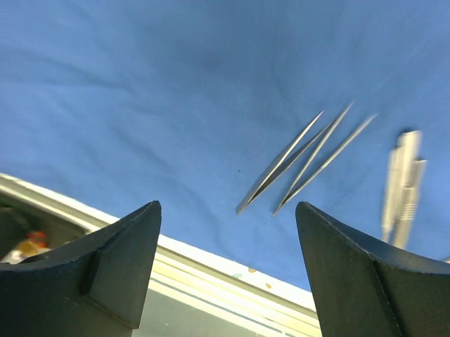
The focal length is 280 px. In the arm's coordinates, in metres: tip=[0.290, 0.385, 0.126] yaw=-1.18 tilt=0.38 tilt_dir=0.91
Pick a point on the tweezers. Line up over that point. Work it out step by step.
Tweezers: pixel (278, 165)
Where the gripper would land: (250, 136)
Gap right in the picture ≈ 0.025 m
Gap up in the picture ≈ -0.026 m
Picture right, in the arm's axes = (cos(yaw), sin(yaw)) = (cos(-1.18), sin(-1.18)) = (0.381, -0.925)
Picture up, in the arm's axes = (-sin(yaw), cos(yaw)) = (0.925, 0.381)
Move = gap right × picture right + gap up × picture up = 0.025 × (0.381, -0.925) + (-0.026) × (0.925, 0.381) = (-0.015, -0.033) m
Goal = tip + move = (0.290, 0.385) + (-0.015, -0.033) = (0.275, 0.352) m
Length of the move = √((-0.015)² + (-0.033)²) = 0.036 m
Already lined up (within 0.02 m)? 0.036 ≥ 0.02, so no
